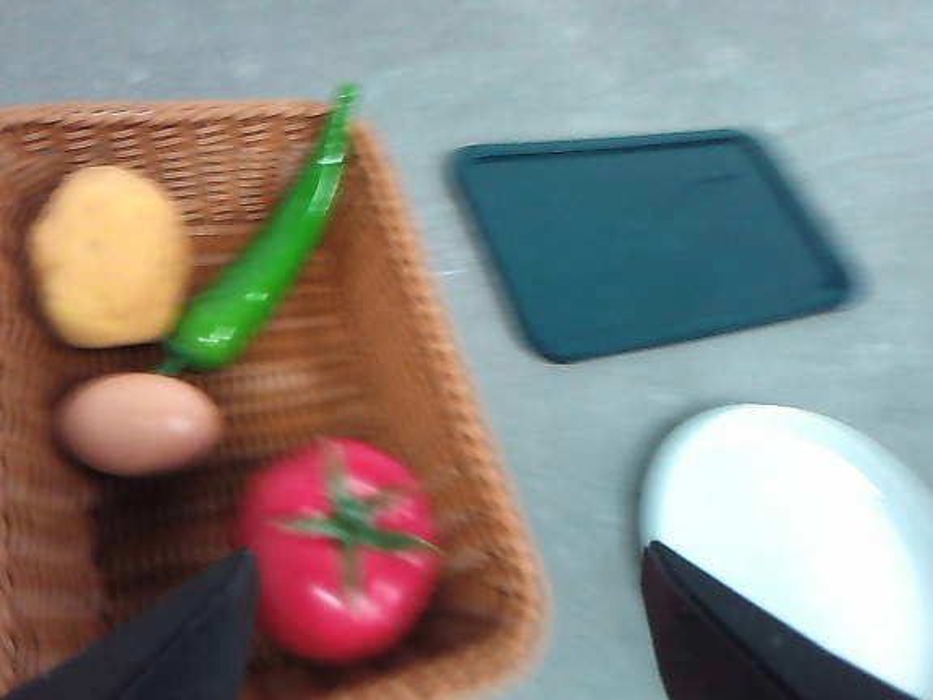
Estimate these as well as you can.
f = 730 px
If the egg located at (125, 422) is to end up where the tomato located at (334, 519) is now, must it go right or left in the camera view? Right.
Camera's-eye view: which sideways move, left or right, would risk hitting the egg located at (125, 422)? Left.
If this image were a map with north pointing up, which of the tomato located at (334, 519) or the green pepper located at (230, 311) would lie further north? The green pepper.
Which way should the camera pan to push the green pepper located at (230, 311) out of the frame as quickly as possible: left or right? Right.
